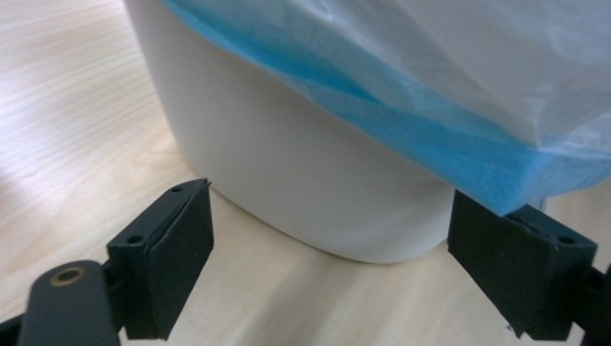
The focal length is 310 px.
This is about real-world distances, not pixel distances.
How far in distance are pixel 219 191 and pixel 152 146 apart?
0.195 feet

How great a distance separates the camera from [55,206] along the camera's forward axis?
16.5 cm

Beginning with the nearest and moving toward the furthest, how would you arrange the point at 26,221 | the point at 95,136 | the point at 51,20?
the point at 26,221, the point at 95,136, the point at 51,20

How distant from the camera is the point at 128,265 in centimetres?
6.2

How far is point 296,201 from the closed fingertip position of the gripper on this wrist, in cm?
3.6

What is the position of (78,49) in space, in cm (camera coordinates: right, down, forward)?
(-19.2, -10.4, 26.2)

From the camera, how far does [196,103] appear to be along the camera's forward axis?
0.452 feet

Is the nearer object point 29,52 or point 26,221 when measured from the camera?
point 26,221

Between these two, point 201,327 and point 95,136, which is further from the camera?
point 95,136

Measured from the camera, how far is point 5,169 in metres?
0.177

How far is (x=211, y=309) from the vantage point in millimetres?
140

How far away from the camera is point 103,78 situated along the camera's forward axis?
240 millimetres

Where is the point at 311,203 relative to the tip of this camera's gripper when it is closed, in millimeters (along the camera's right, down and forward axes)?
(-7, 6, 29)

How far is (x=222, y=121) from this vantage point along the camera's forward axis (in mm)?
137

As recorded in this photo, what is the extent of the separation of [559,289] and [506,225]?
1.5cm

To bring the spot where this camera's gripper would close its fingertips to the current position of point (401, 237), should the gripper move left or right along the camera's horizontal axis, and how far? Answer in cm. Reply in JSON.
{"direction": "right", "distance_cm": 3.5}

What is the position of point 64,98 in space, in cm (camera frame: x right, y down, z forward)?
(-17.2, -5.3, 22.0)

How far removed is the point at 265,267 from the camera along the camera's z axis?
155 mm

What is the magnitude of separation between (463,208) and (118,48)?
299 millimetres

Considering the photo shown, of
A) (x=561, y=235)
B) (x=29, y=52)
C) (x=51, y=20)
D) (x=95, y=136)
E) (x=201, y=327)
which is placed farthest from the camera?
(x=51, y=20)

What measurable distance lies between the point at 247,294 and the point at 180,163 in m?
0.092

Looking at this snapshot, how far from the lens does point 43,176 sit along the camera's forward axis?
176mm

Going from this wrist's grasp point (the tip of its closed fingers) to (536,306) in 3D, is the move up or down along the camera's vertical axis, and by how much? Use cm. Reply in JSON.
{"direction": "down", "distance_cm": 2.0}

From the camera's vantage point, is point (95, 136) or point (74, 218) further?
point (95, 136)

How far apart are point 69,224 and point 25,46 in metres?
0.198

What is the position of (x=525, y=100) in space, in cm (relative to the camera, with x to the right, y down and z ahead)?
(5.1, -1.7, 7.2)

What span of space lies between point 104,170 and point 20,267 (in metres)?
0.061
